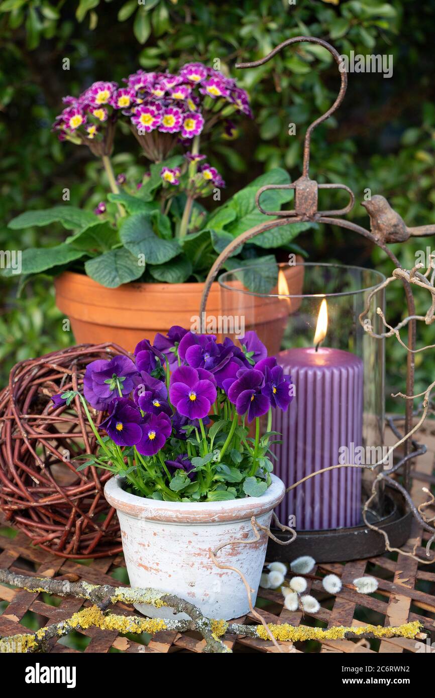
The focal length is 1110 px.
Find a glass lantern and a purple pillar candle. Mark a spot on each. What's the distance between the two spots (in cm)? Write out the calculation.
Glass lantern: pixel (319, 382), depth ≈ 84.8 cm
Purple pillar candle: pixel (320, 438), depth ≈ 85.6 cm
Offset in the image plane ≈ 4.3 cm
Depth offset = 85.6 - 84.8 = 0.8 cm
Total distance = √(offset in the image plane² + depth offset²) = √(4.3² + 0.8²) = 4.4 cm
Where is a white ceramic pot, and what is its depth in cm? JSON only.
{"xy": [188, 545], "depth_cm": 73.8}
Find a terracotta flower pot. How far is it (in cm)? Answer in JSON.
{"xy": [155, 309], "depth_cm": 97.3}
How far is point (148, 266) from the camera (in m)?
1.007
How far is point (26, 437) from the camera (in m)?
0.802
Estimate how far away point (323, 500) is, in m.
0.862
